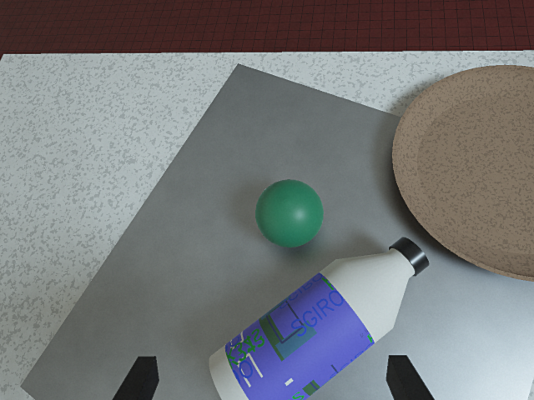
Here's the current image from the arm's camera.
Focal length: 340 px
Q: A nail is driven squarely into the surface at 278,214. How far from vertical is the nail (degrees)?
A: Approximately 24 deg.
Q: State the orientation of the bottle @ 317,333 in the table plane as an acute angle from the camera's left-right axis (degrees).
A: Approximately 36 deg.
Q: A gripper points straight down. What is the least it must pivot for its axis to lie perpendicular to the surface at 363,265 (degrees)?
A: Approximately 43 deg.
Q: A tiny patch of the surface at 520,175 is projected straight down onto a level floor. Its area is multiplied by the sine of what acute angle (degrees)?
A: Approximately 90 deg.
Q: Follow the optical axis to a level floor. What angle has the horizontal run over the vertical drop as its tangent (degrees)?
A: Approximately 23 deg.
